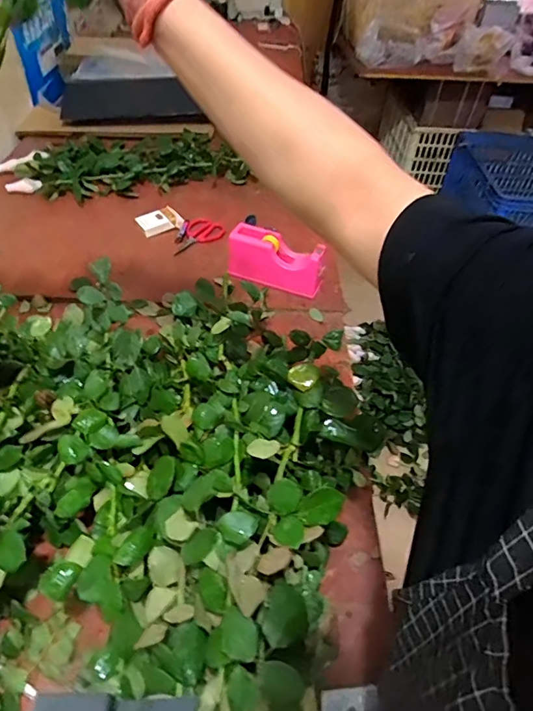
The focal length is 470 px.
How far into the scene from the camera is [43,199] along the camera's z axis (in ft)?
4.06

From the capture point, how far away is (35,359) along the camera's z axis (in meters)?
0.69

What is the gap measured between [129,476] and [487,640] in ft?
1.35

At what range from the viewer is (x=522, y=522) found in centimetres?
23.6

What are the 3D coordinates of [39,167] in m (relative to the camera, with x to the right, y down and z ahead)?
(-0.647, -0.536, 1.329)

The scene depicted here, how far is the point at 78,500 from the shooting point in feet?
1.85

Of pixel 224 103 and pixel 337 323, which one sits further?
pixel 337 323

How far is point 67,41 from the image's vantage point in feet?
6.69

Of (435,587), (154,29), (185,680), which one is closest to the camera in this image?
(435,587)

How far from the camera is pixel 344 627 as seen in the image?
1.858 ft

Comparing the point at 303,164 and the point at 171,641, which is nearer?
the point at 303,164

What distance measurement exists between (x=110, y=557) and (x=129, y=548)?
0.04m

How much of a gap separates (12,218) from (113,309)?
641 millimetres

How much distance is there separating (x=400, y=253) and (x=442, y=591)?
220 mm

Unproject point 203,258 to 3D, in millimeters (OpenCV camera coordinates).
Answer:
(-153, -234, 1125)

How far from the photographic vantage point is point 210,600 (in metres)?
0.45

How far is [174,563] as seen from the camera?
476 millimetres

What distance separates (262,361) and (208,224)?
27.22 inches

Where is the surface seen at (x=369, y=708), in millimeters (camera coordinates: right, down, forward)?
(111, 378, 501)

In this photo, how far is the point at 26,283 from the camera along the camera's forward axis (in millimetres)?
1064

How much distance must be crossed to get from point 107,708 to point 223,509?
0.751 ft

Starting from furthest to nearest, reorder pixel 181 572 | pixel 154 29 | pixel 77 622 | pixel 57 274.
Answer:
1. pixel 57 274
2. pixel 77 622
3. pixel 181 572
4. pixel 154 29

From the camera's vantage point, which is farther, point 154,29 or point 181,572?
point 181,572
